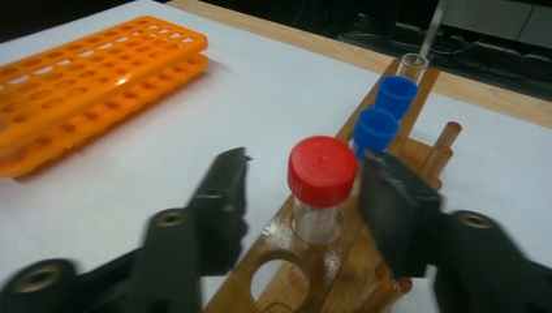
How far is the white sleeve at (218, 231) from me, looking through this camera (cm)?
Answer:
not in the image
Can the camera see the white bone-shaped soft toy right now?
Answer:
nope
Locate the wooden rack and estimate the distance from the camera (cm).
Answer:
(287, 228), 12.0 centimetres
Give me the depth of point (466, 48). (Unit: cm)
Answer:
170.1 centimetres
